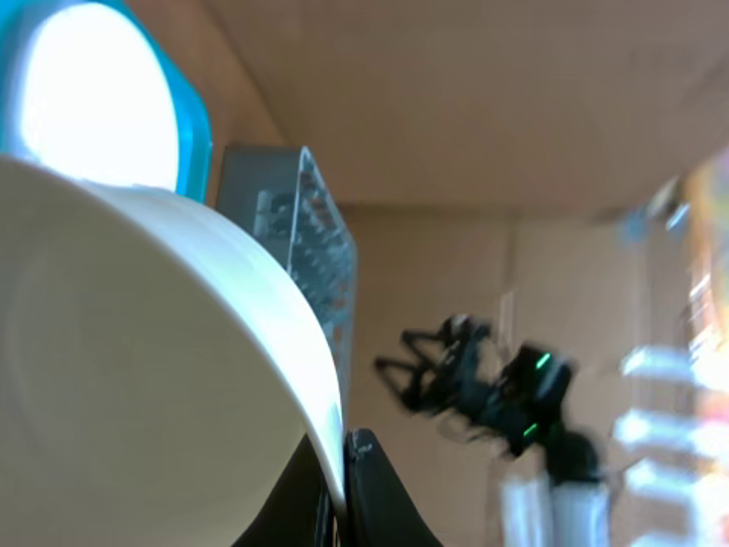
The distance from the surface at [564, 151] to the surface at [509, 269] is 0.443 m.
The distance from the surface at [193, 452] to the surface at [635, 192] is 1.072 m.
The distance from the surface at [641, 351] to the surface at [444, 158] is 0.693 m.
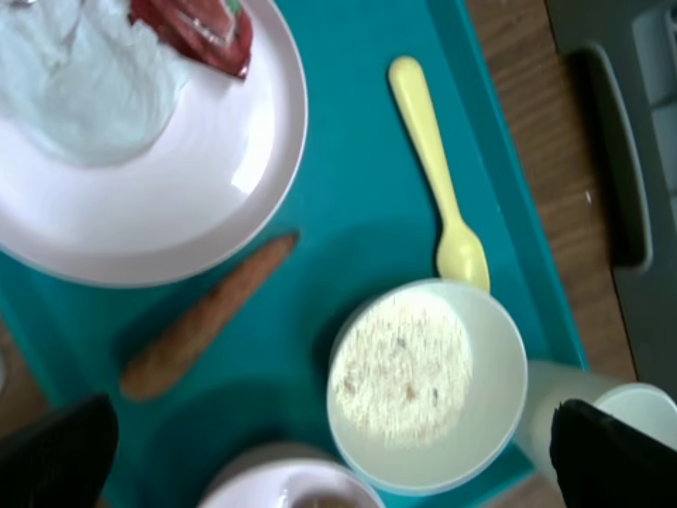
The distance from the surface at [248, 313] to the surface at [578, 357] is 0.222 m.
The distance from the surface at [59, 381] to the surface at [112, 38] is 0.185 m.
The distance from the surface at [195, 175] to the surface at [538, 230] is 0.216 m.
